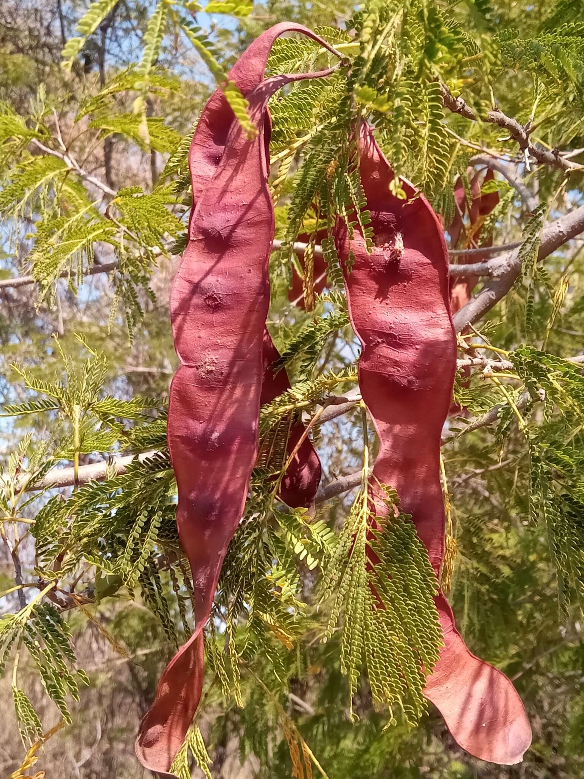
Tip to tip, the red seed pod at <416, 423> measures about 144 millimeters.
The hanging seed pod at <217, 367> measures 22 millimeters across.
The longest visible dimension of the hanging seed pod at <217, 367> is 164 millimeters.
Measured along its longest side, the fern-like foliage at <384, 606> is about 54 millimeters.
